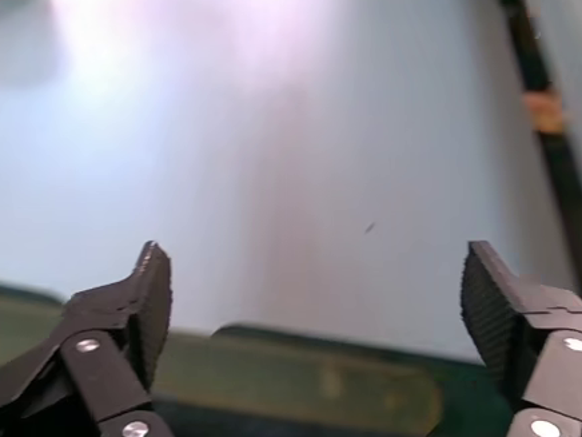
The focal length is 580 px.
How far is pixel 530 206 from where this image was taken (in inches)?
19.77

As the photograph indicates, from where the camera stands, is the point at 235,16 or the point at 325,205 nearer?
the point at 325,205

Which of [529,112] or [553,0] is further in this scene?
[529,112]

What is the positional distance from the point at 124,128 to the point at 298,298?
8.04 inches

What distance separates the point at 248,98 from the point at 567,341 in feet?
1.472

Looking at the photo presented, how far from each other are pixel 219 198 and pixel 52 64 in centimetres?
20.4

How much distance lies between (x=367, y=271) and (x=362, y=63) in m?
0.254

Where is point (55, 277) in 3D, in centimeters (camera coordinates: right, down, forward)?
(-15.5, 3.9, 37.8)

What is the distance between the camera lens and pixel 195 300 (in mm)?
387

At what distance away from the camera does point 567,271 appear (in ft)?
1.518

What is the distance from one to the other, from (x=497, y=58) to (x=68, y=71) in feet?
1.438

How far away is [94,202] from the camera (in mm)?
425

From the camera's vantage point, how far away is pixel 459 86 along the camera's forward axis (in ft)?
1.958

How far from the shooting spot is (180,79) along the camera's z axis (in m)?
0.527

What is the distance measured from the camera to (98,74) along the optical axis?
512mm

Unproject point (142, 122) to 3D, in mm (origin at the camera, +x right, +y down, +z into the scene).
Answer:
(-124, -80, 486)

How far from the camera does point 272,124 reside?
51.1 cm

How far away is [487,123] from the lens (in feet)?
1.852

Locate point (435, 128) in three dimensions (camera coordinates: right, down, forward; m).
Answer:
(0.134, -0.083, 0.547)

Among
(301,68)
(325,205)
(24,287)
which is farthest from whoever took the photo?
(301,68)

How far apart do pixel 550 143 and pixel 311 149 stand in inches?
9.36

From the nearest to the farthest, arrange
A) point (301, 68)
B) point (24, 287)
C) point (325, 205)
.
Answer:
point (24, 287), point (325, 205), point (301, 68)

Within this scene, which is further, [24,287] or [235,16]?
[235,16]
